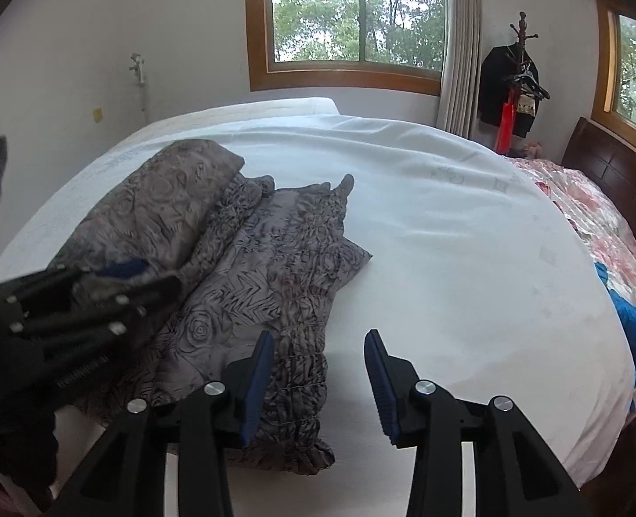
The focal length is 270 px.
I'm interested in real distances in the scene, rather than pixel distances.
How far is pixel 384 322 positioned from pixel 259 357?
0.116 metres

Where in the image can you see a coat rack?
(514,78)

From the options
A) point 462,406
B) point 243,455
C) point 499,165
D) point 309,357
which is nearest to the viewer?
point 462,406

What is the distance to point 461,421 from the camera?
0.061m

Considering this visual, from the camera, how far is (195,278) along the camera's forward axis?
0.177 m

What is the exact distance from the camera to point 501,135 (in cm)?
155.3

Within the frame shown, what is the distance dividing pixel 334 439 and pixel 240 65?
2155 millimetres

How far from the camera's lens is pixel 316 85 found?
1683mm

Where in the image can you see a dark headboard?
(618,175)

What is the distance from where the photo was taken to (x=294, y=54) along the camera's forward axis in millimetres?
1609

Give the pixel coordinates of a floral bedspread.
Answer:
[591, 215]

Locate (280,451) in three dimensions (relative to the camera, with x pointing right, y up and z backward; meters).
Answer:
(-0.017, -0.087, -0.098)

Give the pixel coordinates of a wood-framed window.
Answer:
[359, 21]

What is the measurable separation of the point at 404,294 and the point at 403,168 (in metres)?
0.256

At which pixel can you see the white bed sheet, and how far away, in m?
[473, 250], 0.242 m

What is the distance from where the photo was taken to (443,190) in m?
0.332

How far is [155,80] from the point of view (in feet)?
4.786

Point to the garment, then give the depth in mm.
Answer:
[275, 267], 185 mm

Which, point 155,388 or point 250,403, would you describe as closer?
point 250,403

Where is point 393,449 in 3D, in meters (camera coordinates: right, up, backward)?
(0.042, -0.105, -0.117)

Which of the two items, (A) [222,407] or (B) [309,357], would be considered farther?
(B) [309,357]

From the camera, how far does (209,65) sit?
1.500m

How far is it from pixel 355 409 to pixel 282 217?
0.164m
